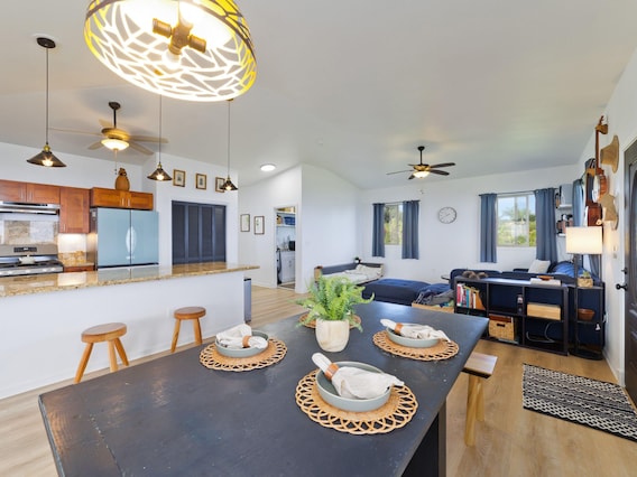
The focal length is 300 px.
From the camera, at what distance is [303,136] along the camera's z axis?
515cm

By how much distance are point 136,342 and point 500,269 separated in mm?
6717

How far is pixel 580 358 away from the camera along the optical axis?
327 centimetres

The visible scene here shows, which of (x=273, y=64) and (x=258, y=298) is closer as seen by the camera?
(x=273, y=64)

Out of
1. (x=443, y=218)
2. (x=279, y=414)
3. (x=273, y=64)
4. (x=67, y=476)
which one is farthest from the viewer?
(x=443, y=218)

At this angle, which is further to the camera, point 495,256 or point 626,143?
point 495,256

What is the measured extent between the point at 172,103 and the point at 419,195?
589 centimetres

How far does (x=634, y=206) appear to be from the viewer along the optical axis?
242 centimetres

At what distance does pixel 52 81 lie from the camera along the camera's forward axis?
2.77 m

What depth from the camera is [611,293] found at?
3080mm

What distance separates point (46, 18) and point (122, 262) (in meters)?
3.40

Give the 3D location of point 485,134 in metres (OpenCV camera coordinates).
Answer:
(2.46, -1.54, 4.57)

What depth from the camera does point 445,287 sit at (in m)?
5.15

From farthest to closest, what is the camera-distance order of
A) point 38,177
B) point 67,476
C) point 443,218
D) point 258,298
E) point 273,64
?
1. point 443,218
2. point 258,298
3. point 38,177
4. point 273,64
5. point 67,476

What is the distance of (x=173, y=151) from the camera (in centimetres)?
488

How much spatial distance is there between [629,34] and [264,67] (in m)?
2.94

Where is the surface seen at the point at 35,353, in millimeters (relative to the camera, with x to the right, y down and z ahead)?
(-2402, 973, 2422)

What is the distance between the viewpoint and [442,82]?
3.09 metres

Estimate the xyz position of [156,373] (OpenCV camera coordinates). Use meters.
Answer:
(-0.63, 0.52, 1.13)

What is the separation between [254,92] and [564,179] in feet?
19.5

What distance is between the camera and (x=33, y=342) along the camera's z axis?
240cm

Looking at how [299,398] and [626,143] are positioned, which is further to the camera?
[626,143]

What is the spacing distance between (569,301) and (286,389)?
389cm
